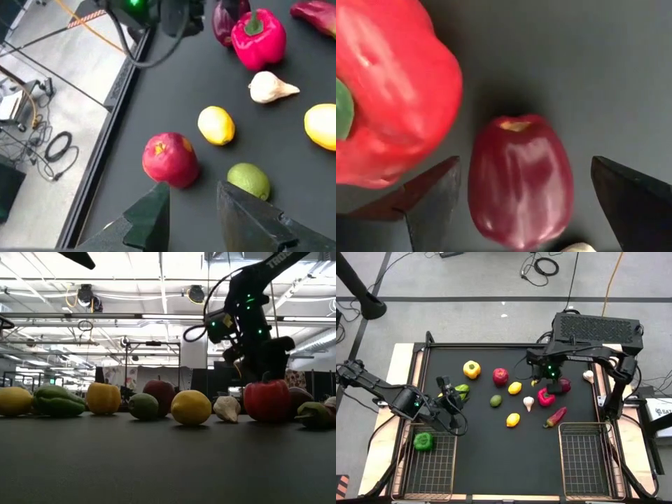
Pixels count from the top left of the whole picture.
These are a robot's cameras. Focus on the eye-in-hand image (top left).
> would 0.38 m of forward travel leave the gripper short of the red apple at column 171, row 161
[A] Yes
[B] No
[B]
